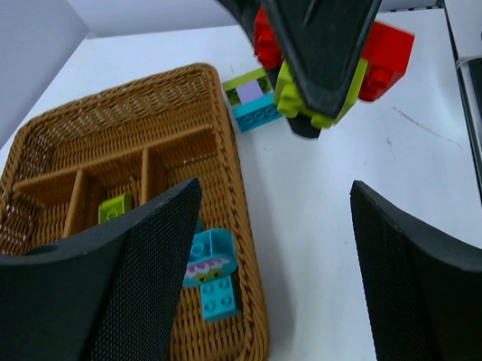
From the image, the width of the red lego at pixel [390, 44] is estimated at 0.017 m.
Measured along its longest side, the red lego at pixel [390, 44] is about 0.033 m.
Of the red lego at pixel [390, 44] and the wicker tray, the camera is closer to the red lego.
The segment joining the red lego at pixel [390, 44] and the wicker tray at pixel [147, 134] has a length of 0.436 m.
